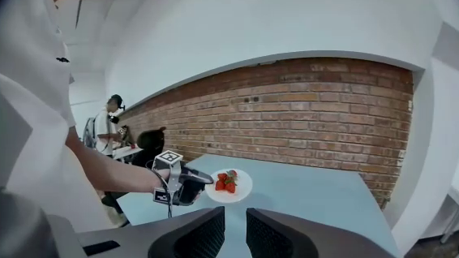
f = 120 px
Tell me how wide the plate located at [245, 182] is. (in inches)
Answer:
6.0 in
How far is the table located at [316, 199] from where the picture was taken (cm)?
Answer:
45.3 cm
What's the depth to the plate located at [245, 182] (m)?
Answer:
0.405 m
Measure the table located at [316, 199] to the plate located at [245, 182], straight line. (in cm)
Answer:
33.8 cm
